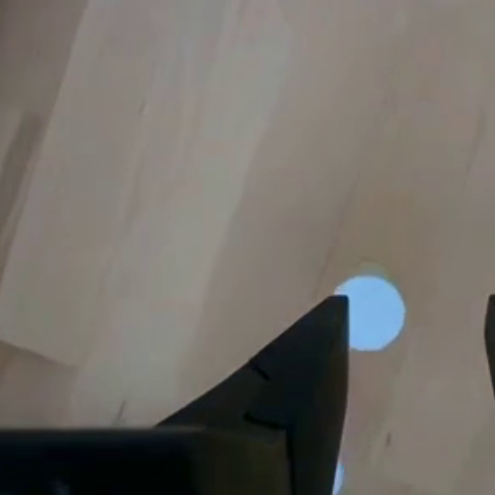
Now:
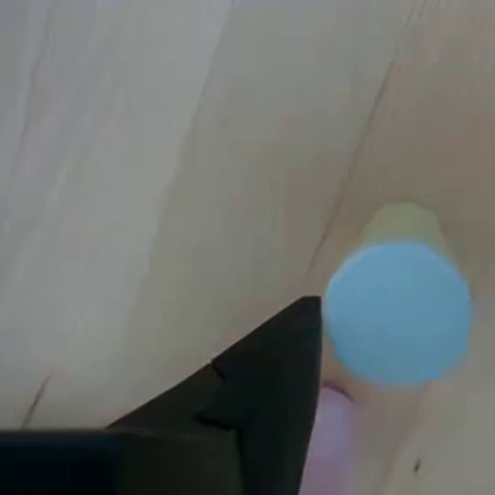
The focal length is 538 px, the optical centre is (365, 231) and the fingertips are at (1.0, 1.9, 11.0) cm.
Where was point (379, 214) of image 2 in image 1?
[354, 268]
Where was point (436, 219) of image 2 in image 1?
[388, 271]
